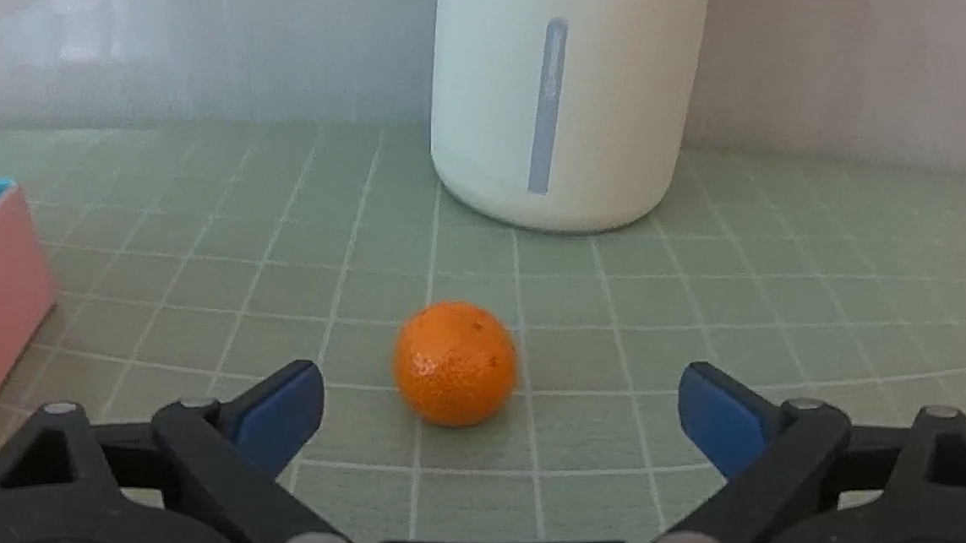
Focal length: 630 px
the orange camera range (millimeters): 174
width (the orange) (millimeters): 36
